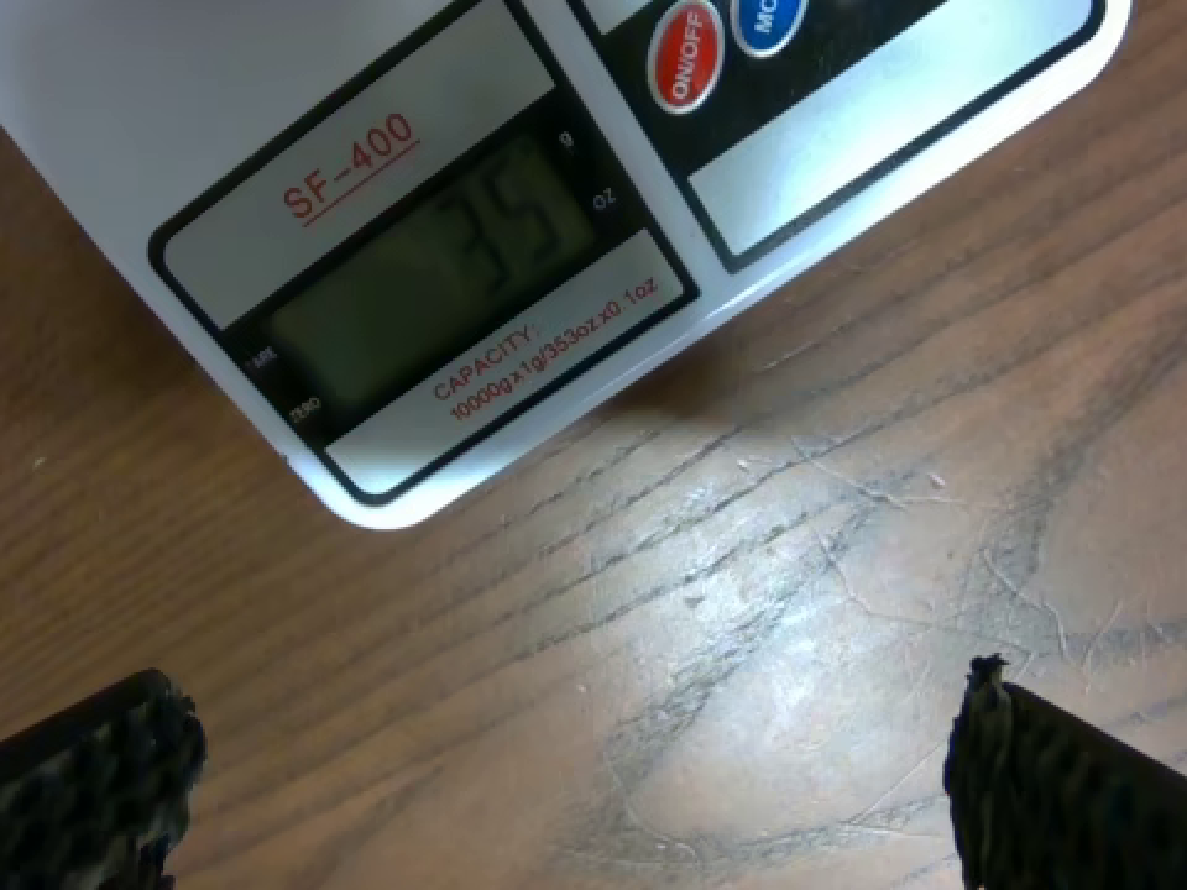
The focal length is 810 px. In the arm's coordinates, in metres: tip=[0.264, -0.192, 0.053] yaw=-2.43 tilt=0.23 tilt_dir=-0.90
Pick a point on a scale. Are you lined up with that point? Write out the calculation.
Scale: at (438, 201)
Going straight down, the gripper lands at: (572, 545)
Offset right in the picture ~ -0.021 m
Offset up in the picture ~ 0.063 m
Picture right, in the arm's axes = (cos(yaw), sin(yaw)) = (cos(-2.43), sin(-2.43)) = (-0.757, -0.653)
Picture up, in the arm's axes = (-sin(yaw), cos(yaw)) = (0.653, -0.757)
Move = offset right * picture right + offset up * picture up = -0.021 * (-0.757, -0.653) + 0.063 * (0.653, -0.757) = (0.057, -0.034) m
New position = tip + move = (0.264, -0.192) + (0.057, -0.034) = (0.321, -0.226) m
Length of the move = sqrt(0.057**2 + (-0.034)**2) = 0.066 m
Lined up (within 0.02 m)? 0.066 >= 0.02, so no
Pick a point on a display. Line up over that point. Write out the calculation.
Display: at (466, 258)
Going straight down, the gripper lands at: (572, 545)
Offset right in the picture ~ -0.017 m
Offset up in the picture ~ 0.054 m
Picture right, in the arm's axes = (cos(yaw), sin(yaw)) = (cos(-2.43), sin(-2.43)) = (-0.757, -0.653)
Picture up, in the arm's axes = (-sin(yaw), cos(yaw)) = (0.653, -0.757)
Move = offset right * picture right + offset up * picture up = -0.017 * (-0.757, -0.653) + 0.054 * (0.653, -0.757) = (0.048, -0.030) m
New position = tip + move = (0.264, -0.192) + (0.048, -0.030) = (0.312, -0.222) m
Length of the move = sqrt(0.048**2 + (-0.030)**2) = 0.057 m
Lined up already (within 0.02 m)? 0.057 >= 0.02, so no
